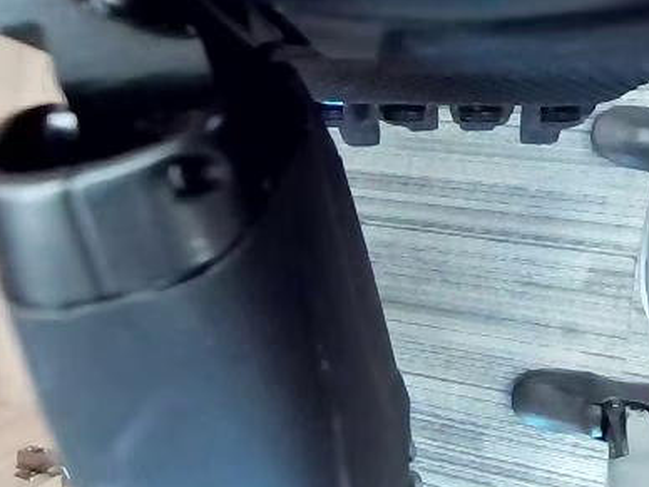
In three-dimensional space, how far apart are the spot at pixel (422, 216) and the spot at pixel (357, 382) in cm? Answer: 58.7
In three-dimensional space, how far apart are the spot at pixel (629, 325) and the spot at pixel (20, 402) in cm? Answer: 82.9
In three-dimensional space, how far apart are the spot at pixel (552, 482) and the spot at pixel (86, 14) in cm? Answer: 69.9
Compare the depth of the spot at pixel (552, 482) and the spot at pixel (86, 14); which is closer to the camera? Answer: spot at pixel (86, 14)
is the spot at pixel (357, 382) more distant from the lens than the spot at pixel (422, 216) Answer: nope
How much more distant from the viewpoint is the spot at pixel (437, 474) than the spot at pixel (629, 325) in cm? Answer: 11.4
